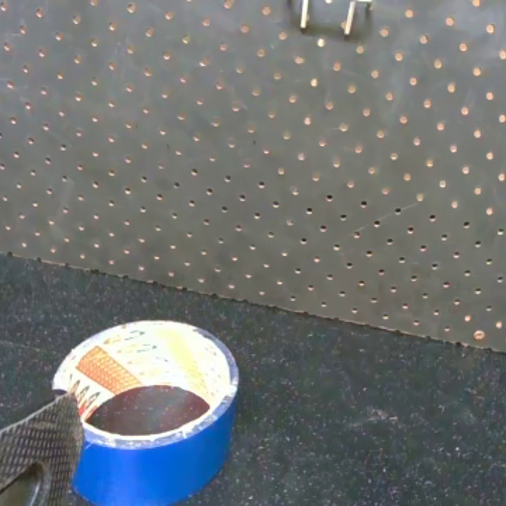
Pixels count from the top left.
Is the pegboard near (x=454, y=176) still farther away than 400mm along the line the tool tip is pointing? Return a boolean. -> false
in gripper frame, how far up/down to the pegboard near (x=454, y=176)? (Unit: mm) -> down 29mm
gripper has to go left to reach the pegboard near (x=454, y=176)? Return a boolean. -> false
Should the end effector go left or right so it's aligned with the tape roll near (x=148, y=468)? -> left
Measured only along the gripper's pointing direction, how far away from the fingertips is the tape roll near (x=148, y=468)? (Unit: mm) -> 67mm
